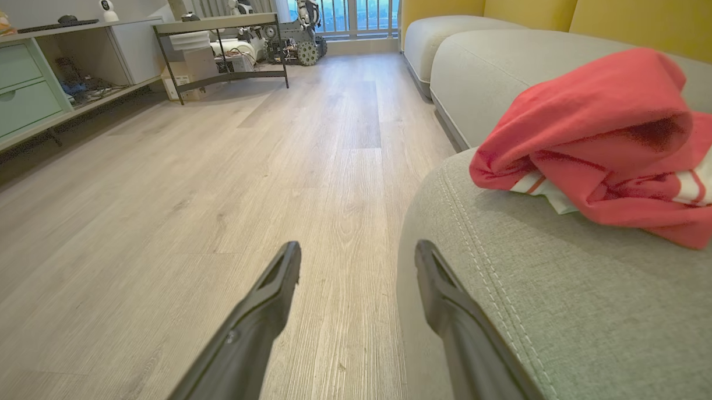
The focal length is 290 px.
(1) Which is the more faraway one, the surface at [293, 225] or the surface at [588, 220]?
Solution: surface at [293, 225]
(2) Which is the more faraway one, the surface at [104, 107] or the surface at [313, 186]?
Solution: surface at [104, 107]
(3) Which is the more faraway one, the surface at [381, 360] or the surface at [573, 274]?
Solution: surface at [381, 360]
